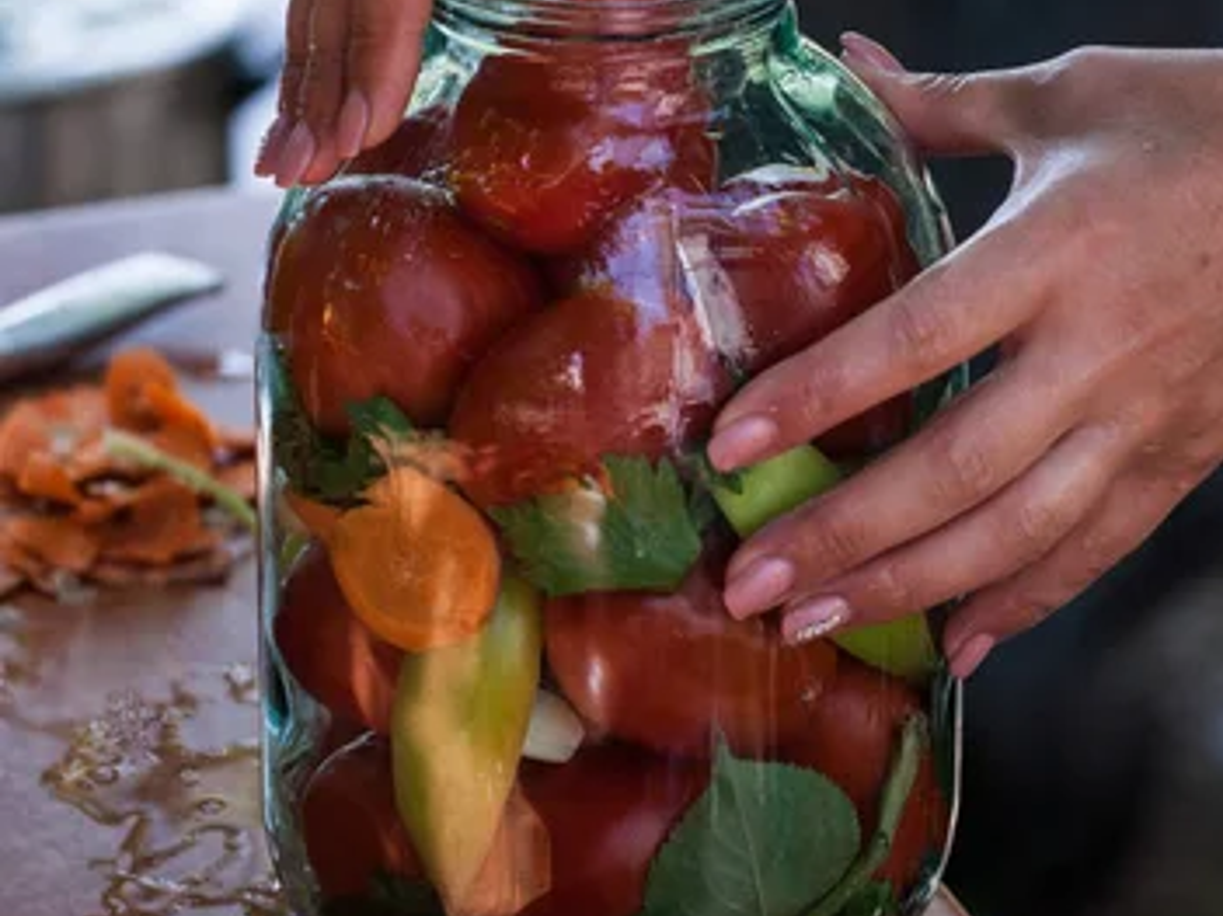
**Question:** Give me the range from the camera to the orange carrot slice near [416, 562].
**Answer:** 103.6 cm.

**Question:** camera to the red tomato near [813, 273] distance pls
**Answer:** 105.8 cm.

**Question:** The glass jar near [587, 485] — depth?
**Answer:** 102.9 cm.

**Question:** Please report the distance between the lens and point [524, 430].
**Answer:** 102.9 cm.

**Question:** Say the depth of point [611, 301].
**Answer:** 104.2 cm.

